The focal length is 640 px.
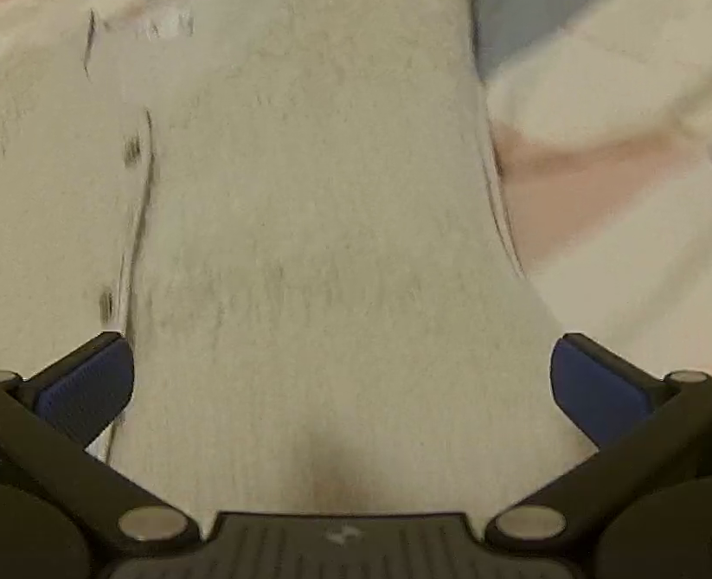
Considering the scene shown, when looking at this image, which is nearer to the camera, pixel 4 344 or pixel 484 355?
pixel 484 355

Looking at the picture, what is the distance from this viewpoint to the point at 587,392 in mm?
112

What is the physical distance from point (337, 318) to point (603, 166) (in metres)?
0.132

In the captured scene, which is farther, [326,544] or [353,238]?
[353,238]

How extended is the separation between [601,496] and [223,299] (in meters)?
0.249

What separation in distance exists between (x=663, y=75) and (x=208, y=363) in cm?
24.7

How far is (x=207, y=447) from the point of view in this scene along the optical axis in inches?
10.86

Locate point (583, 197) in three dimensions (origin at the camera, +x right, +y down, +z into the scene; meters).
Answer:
(0.096, -0.037, 0.261)

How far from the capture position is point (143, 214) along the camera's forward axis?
327 mm

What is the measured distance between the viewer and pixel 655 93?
26.2 cm

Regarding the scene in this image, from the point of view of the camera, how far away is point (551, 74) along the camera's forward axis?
283 mm

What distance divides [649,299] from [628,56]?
0.119 meters

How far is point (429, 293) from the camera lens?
27.2cm

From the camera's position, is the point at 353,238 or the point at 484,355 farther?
the point at 353,238

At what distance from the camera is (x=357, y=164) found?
30.1cm

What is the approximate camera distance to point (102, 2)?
41.6 centimetres

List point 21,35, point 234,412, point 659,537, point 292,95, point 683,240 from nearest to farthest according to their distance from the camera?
point 659,537 < point 683,240 < point 234,412 < point 292,95 < point 21,35

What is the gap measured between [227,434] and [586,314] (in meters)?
0.157

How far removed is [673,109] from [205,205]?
230mm

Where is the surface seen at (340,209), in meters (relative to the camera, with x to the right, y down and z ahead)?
(-0.007, -0.037, 0.297)

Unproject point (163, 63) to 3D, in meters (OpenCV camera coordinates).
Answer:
(-0.116, -0.132, 0.358)

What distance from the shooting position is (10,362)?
1.052 feet

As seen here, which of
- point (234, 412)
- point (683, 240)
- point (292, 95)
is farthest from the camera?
point (292, 95)
